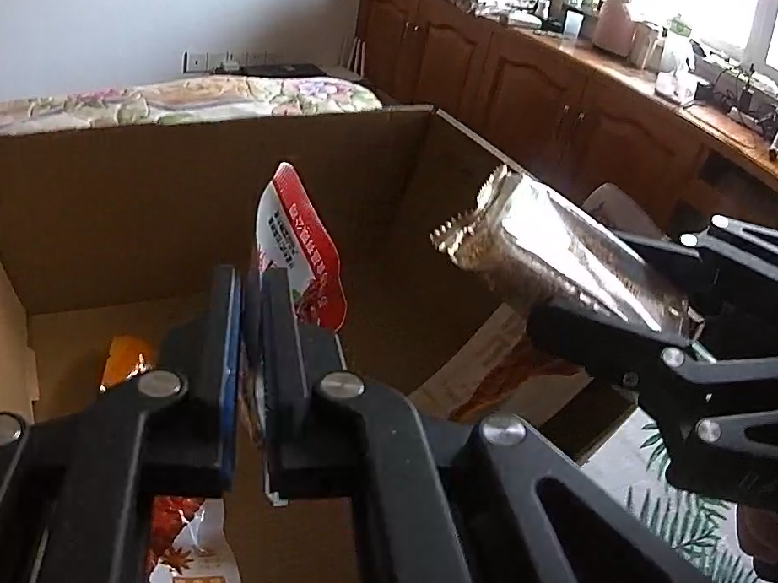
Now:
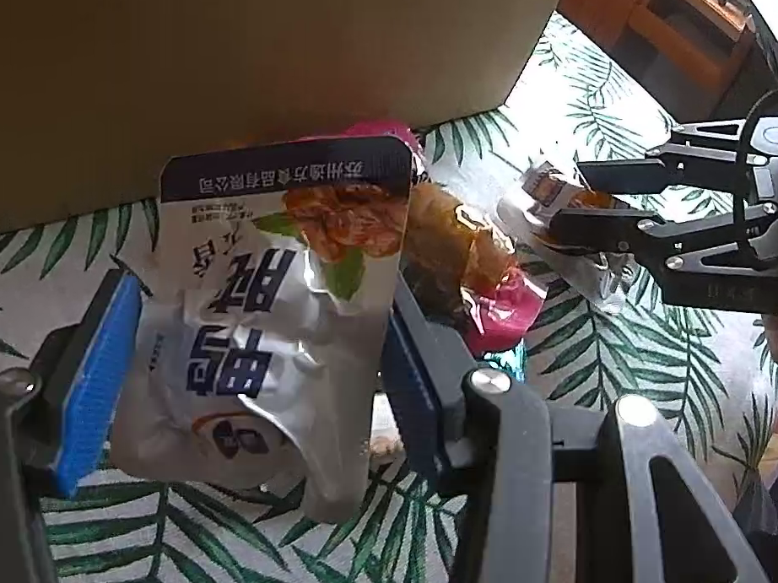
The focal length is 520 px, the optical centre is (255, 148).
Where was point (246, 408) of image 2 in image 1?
out of view
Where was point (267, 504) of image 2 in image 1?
out of view
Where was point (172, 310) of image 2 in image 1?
out of view
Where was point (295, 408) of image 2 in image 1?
out of view
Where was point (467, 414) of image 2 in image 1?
on the gripper
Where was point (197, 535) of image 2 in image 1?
out of view
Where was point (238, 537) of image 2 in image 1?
out of view
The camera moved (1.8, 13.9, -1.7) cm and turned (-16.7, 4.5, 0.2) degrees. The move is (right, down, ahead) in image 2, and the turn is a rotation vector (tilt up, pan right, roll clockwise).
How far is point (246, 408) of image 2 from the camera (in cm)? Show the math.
In image 1: out of view, so can't triangulate
Depth ≈ 9.1 cm
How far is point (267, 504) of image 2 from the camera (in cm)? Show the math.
In image 1: out of view, so can't triangulate
Depth ≈ 12.9 cm
